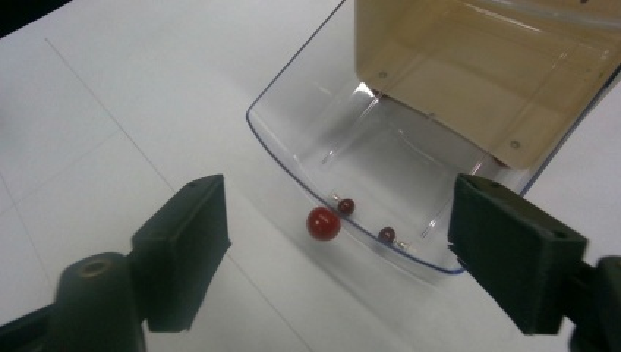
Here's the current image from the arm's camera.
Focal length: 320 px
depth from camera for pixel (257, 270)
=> roughly 18.4cm
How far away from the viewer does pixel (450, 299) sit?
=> roughly 16.1cm
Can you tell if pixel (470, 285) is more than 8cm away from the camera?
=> yes
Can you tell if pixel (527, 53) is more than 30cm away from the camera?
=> no
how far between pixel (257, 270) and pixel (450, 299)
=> roughly 10.5cm
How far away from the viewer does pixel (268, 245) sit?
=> roughly 19.0cm
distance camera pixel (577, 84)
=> roughly 19.0cm
